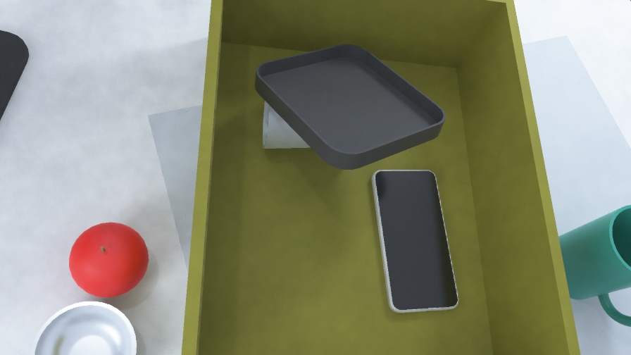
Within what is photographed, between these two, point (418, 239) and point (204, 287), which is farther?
point (418, 239)

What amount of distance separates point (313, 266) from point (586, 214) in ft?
1.064

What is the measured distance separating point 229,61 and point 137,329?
293 millimetres

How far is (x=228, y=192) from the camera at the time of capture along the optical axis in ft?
1.737

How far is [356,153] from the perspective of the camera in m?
0.427

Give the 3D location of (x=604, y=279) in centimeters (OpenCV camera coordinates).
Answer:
(27.1, 9.5, 49.9)

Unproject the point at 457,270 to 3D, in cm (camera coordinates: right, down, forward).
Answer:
(14.5, 9.5, 54.5)

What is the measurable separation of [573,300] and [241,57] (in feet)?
1.451

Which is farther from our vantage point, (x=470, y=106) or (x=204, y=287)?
(x=470, y=106)

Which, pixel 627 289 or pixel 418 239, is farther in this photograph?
pixel 627 289

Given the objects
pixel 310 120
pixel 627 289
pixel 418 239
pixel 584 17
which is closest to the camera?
pixel 310 120

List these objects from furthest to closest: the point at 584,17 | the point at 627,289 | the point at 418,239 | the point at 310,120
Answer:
the point at 584,17 → the point at 627,289 → the point at 418,239 → the point at 310,120

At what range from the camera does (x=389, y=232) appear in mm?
537

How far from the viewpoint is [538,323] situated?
0.450 meters

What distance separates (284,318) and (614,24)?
60.7 centimetres

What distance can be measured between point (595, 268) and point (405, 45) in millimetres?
303

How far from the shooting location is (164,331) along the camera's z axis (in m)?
0.473

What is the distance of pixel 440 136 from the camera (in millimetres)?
603

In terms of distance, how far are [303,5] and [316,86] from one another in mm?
91

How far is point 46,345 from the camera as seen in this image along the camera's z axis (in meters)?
0.437

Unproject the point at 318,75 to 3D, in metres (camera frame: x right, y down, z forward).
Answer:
(0.003, -0.101, 0.530)

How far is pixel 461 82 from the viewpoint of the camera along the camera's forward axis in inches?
24.70

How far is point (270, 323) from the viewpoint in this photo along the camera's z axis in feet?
1.605
